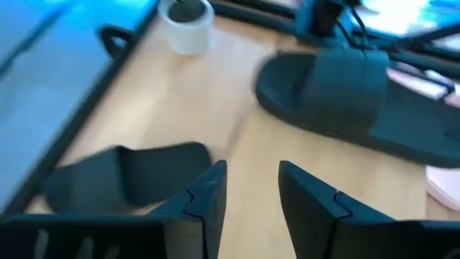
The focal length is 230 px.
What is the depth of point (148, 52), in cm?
47.9
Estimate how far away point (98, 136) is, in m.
0.389
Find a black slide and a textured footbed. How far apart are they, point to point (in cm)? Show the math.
Black slide: at (329, 92), depth ≈ 23.2 cm
Textured footbed: at (414, 130), depth ≈ 23.0 cm
Offset in the image plane ≈ 9.3 cm
Depth offset = 23.2 - 23.0 = 0.2 cm
Straight-line distance = √(offset in the image plane² + depth offset²) = √(9.3² + 0.2²) = 9.3 cm
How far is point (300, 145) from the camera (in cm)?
25.8
